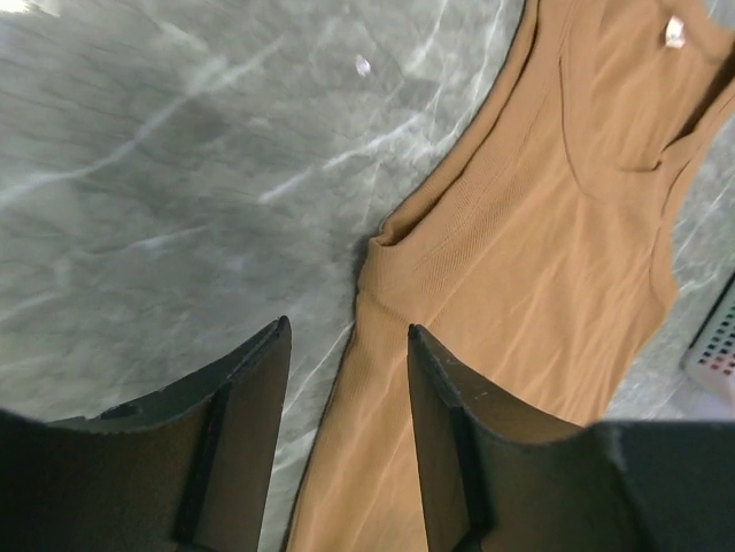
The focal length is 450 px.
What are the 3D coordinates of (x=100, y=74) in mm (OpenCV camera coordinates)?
(-78, -60, 130)

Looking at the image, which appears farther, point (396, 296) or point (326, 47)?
point (396, 296)

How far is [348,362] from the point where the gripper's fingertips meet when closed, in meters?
0.084

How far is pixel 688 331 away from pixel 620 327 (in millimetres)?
197

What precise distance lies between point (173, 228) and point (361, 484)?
7.73 inches

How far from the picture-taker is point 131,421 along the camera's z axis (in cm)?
6.7

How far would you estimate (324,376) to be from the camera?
225mm

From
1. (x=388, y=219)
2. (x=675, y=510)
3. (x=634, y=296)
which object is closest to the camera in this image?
(x=675, y=510)

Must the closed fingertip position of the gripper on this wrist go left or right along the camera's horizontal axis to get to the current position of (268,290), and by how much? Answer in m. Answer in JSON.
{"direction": "left", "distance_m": 0.035}

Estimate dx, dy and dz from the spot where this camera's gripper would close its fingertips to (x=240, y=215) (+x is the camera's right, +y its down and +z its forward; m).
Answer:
(-0.041, -0.042, 0.021)

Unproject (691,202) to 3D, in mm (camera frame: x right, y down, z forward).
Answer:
(295, -69, 402)

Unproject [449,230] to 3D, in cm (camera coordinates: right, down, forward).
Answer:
(4.4, -2.5, 23.6)

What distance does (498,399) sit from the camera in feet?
0.280

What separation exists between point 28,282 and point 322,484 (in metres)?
0.182

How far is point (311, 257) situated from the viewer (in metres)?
0.195

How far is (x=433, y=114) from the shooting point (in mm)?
204

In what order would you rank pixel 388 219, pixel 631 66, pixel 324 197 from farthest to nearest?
pixel 631 66, pixel 388 219, pixel 324 197

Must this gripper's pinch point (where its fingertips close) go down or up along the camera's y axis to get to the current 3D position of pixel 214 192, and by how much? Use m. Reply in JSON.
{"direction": "up", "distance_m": 0.049}

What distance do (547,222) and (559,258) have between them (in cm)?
3.7

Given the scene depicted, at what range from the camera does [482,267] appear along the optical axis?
10.39 inches

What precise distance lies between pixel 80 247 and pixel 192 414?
10.1 centimetres

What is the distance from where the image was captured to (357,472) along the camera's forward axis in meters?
0.268

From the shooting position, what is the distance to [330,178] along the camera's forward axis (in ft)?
0.610

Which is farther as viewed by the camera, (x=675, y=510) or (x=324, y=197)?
(x=324, y=197)

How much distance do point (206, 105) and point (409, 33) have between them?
0.291 ft

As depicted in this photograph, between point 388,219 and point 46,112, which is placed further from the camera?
point 388,219

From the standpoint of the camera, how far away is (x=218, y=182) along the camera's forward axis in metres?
0.161
